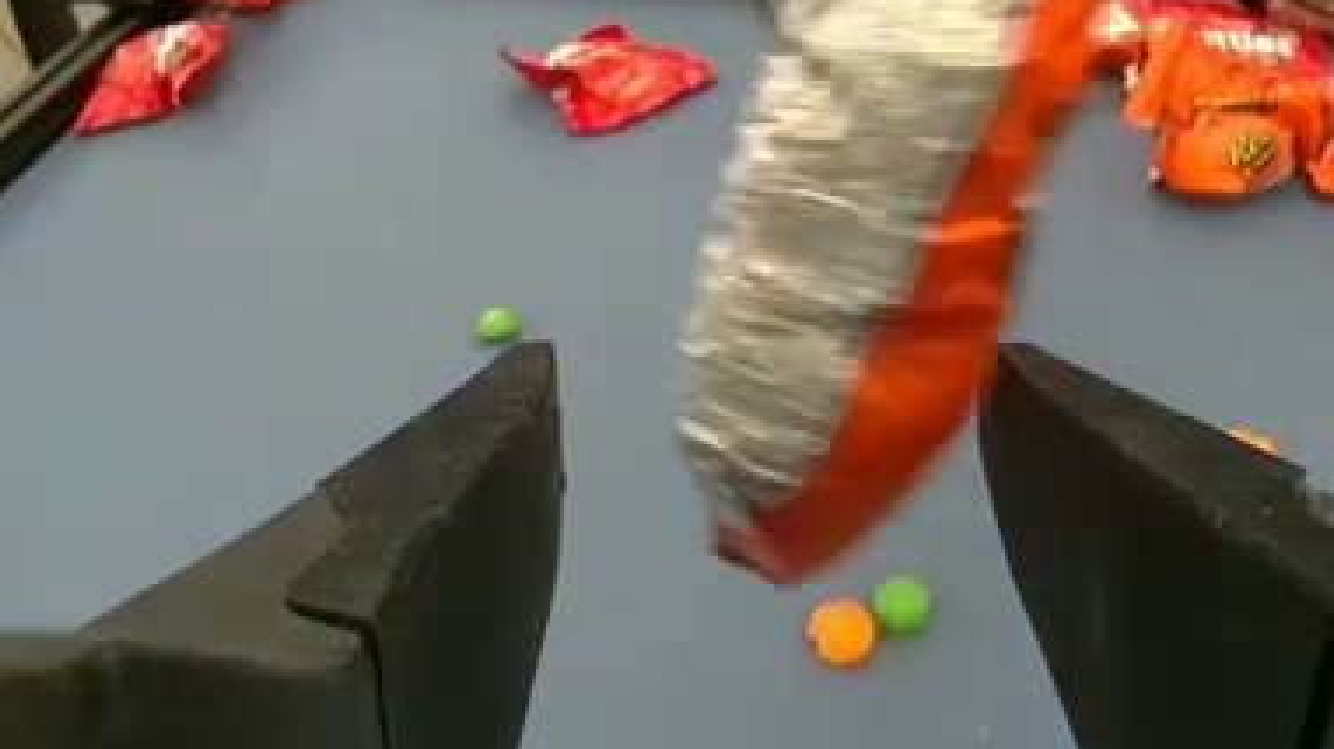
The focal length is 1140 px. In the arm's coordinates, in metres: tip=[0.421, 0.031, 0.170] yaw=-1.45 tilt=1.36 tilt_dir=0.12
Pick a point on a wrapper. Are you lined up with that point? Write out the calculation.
Wrapper: at (866, 138)
Where the gripper would land, going straight down: (775, 414)
Error right in the image ~ 0.004 m
Error up in the image ~ -0.014 m, after correcting for the viewing angle (in raw pixels, the point is above the landing spot)
Image right, in the arm's axes = (cos(yaw), sin(yaw)) = (cos(-1.45), sin(-1.45)) = (0.121, -0.993)
Image up, in the arm's axes = (-sin(yaw), cos(yaw)) = (0.993, 0.121)
Move = error right * image right + error up * image up = 0.004 * (0.121, -0.993) + (-0.014) * (0.993, 0.121) = (-0.013, -0.006) m
New position = tip + move = (0.421, 0.031) + (-0.013, -0.006) = (0.408, 0.025) m
Length of the move = sqrt((-0.013)**2 + (-0.006)**2) = 0.014 m
Lined up (within 0.02 m)? 0.014 < 0.02, so yes
